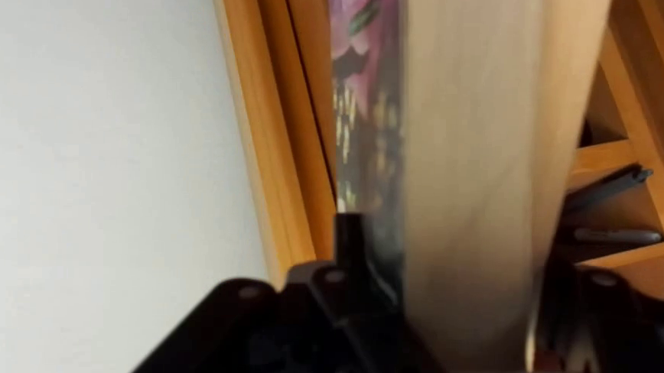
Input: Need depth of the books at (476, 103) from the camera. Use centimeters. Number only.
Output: 10.8
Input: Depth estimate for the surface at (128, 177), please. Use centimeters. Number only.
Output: 59.1
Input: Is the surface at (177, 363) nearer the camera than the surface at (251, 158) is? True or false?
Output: true
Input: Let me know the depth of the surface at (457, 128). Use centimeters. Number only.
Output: 10.9
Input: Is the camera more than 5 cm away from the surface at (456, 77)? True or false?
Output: true
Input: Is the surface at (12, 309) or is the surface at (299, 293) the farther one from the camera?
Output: surface at (12, 309)
